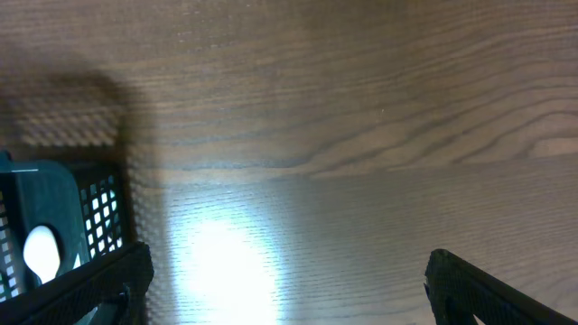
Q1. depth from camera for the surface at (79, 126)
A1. Its depth is about 28.0 centimetres.

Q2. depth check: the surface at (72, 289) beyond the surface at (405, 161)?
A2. No

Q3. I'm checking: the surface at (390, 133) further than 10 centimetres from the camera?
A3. Yes

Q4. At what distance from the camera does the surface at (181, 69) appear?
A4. Roughly 27.2 centimetres.

